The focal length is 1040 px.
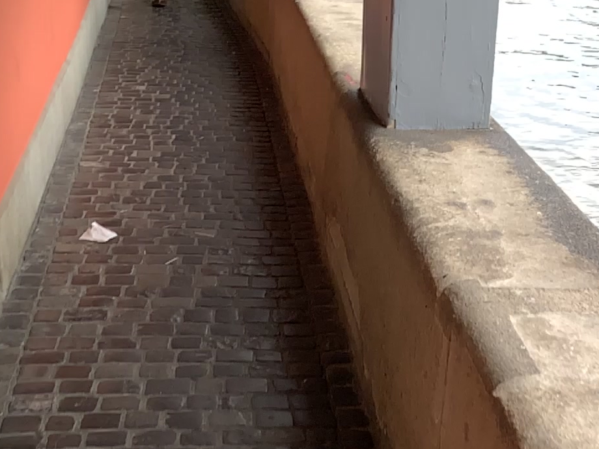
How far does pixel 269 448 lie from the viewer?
250 cm

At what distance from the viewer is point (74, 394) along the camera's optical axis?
2.72 metres

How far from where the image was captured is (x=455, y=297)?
6.20 feet

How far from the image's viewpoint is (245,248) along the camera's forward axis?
12.4ft

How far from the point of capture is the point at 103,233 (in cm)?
384

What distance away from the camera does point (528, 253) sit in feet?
6.76

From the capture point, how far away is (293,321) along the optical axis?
321 centimetres

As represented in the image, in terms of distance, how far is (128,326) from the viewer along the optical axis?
313 centimetres

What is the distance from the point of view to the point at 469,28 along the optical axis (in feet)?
9.38

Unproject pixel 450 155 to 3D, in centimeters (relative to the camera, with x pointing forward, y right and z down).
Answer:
(264, 38, -17)
